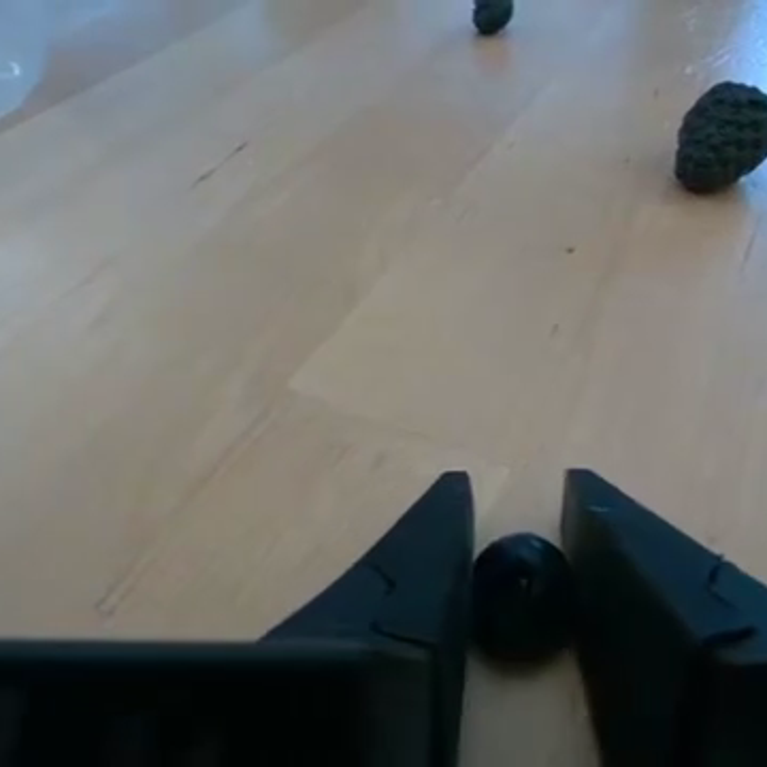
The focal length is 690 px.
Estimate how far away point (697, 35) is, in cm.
25.9
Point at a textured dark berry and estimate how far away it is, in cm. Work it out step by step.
Pixel: (731, 124)
Edges: (691, 107), (753, 168)
Size in pixels = √((753 − 691)² + (168 − 107)²) = 87 px
Physical size ≈ 2.3 cm
Depth = focal length × physical size ÷ size in pixels = 690 × 2.3 ÷ 87 = 18.2 cm
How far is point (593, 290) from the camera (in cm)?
15.4
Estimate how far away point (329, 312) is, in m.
0.15
